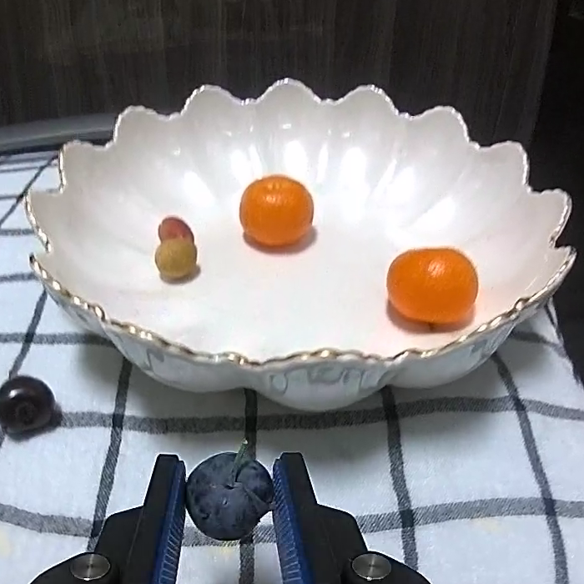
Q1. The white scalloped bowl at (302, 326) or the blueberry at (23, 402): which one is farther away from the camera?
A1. It's the white scalloped bowl.

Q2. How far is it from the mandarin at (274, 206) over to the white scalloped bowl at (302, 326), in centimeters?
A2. Around 7.6cm, point to point.

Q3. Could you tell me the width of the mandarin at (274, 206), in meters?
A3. I'd say 0.043m.

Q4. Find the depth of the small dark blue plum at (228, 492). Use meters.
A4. Roughly 0.110m.

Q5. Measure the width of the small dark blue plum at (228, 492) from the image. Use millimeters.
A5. Somewhere near 20mm.

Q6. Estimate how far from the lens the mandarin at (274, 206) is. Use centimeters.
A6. That's 28.7cm.

